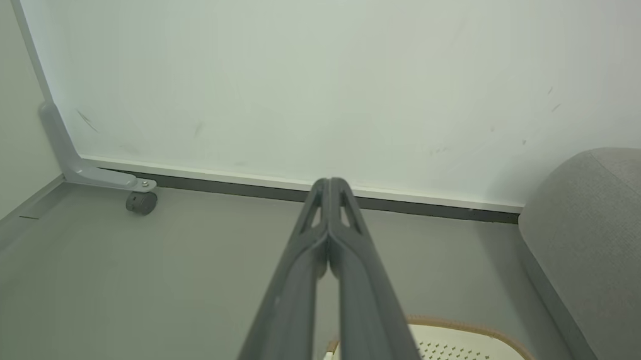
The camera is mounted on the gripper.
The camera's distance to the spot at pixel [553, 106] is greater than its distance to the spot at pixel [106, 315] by 11.0 cm.
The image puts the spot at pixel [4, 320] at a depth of 49.9 cm.
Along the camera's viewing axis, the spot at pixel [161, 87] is 65.0 cm out.
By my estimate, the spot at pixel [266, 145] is 72.2 cm from the camera.
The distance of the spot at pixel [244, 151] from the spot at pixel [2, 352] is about 55.0 cm.
